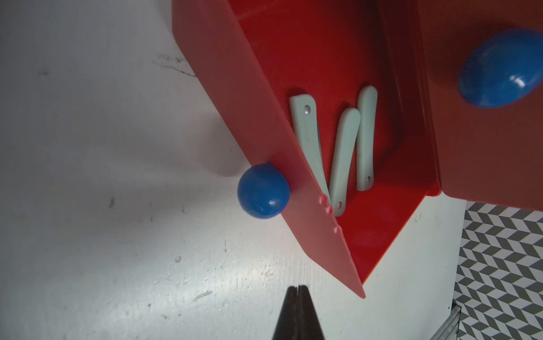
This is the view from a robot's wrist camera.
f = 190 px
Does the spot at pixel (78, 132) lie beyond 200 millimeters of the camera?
No
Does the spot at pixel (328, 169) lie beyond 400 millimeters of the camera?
No
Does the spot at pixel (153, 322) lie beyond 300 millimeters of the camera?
No
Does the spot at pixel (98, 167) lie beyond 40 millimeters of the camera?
Yes
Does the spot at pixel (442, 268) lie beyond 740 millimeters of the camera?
No
